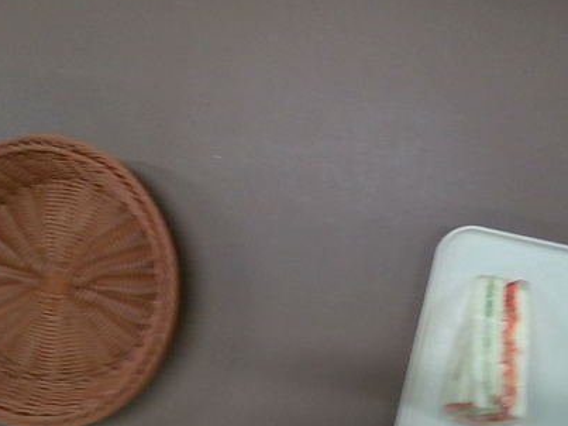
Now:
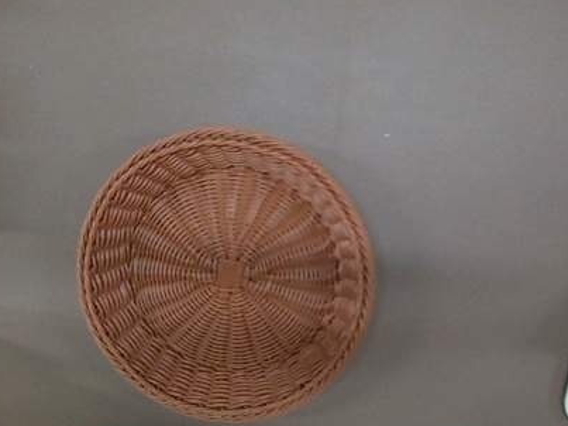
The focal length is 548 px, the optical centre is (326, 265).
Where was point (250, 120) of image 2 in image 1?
[94, 137]
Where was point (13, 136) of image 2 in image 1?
out of view
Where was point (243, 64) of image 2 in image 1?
[92, 85]
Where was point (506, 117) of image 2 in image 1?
[333, 145]
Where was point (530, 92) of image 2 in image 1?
[357, 122]
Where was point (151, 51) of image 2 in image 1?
[15, 71]
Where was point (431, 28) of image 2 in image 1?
[264, 59]
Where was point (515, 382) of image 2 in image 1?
[339, 424]
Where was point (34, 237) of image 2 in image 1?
out of view
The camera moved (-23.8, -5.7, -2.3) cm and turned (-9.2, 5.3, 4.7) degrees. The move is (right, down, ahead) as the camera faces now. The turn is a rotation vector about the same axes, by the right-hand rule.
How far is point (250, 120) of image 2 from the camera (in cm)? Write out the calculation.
Match in image 1: (94, 137)
Lens distortion: small
Without the rotation = (94, 137) rotated by (9.2, -5.3, -4.7) degrees = (3, 55)
Shift in x = 3 - 250 = -247 px
Pixels from centre = 3 - 326 = -323 px
Depth = (focal length * move right - pixels from centre * move ahead) / shift = (548 * (-23.8) - (-323) * (-2.3)) / (-247) = (-13042.4 - 742.9) / (-247) = -13785.3 / (-247) = 55.8 cm
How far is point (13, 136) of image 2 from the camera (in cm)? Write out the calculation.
Match in image 1: out of view, so can't triangulate
Estimated depth: about 56.4 cm
